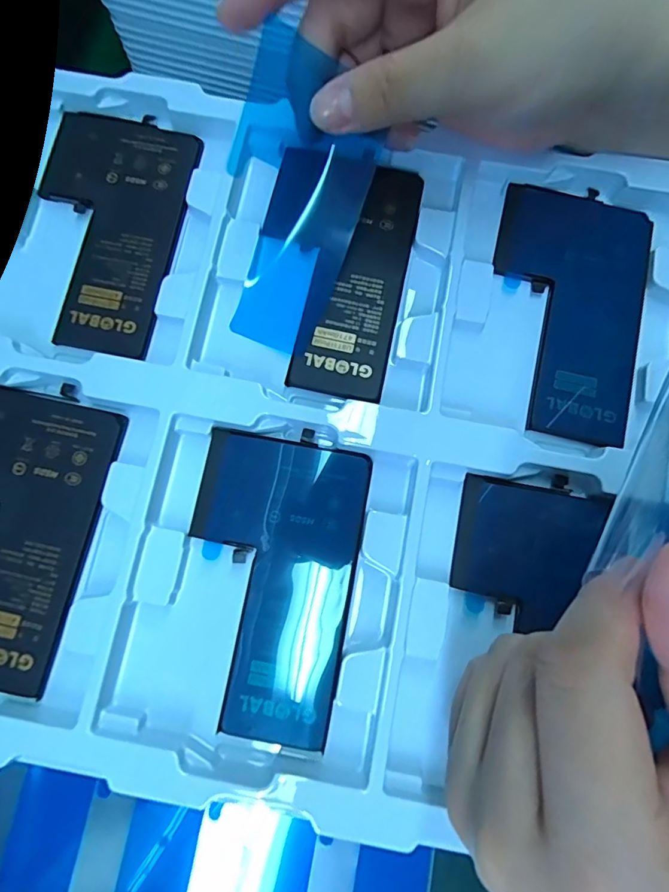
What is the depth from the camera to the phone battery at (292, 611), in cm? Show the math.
Edges: (290, 443), (243, 739)
Physical size parallel to the image plane ≈ 11.5 cm
Size in pixels = √((290 - 243)² + (739 - 443)²) = 300 px
Focal length ≈ 470 px
Depth = focal length × physical size / size in pixels = 470 × 11.5 / 300 = 18.0 cm
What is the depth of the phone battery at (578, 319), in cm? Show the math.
Edges: (583, 197), (550, 435)
Physical size parallel to the image plane ≈ 10.3 cm
Size in pixels = √((583 - 550)² + (435 - 197)²) = 240 px
Depth = focal length × physical size / size in pixels = 470 × 10.3 / 240 = 20.2 cm
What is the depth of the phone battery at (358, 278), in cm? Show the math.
Edges: (381, 166), (332, 397)
Physical size parallel to the image plane ≈ 10.1 cm
Size in pixels = √((381 - 332)² + (397 - 166)²) = 236 px
Depth = focal length × physical size / size in pixels = 470 × 10.1 / 236 = 20.1 cm
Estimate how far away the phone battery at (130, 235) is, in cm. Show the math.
Edges: (133, 121), (71, 348)
Physical size parallel to the image plane ≈ 10.2 cm
Size in pixels = √((133 - 71)² + (348 - 121)²) = 235 px
Depth = focal length × physical size / size in pixels = 470 × 10.2 / 235 = 20.4 cm
